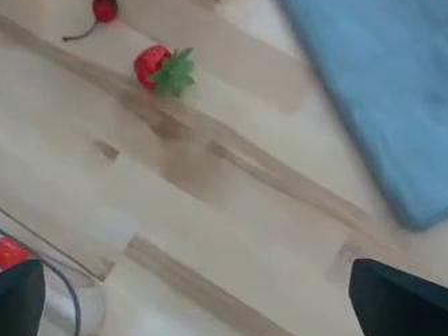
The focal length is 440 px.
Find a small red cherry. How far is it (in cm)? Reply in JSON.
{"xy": [106, 8], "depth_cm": 34.2}
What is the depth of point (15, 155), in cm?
34.3
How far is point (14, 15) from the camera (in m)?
0.363
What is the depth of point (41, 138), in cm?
34.3
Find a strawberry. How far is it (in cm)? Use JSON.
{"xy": [163, 67], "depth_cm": 31.5}
